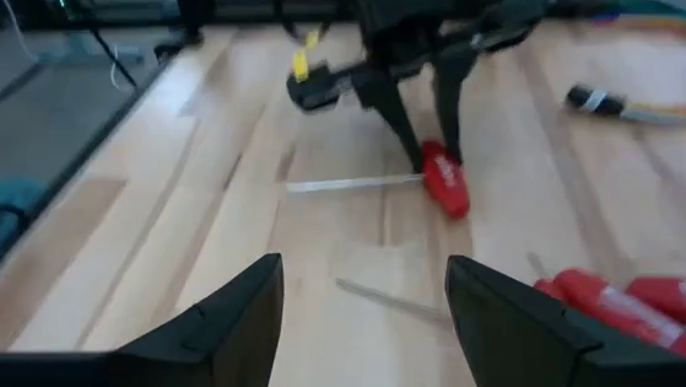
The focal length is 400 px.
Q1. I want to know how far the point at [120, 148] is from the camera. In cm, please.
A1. I'd estimate 35 centimetres.

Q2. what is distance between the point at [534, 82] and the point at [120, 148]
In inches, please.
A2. Estimated: 15 inches.

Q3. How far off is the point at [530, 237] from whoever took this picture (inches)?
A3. Approximately 10 inches.

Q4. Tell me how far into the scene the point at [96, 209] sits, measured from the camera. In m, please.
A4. That's 0.30 metres.

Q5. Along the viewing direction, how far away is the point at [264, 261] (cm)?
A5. About 10 centimetres from the camera.

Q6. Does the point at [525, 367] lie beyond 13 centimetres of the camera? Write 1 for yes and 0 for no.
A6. 0

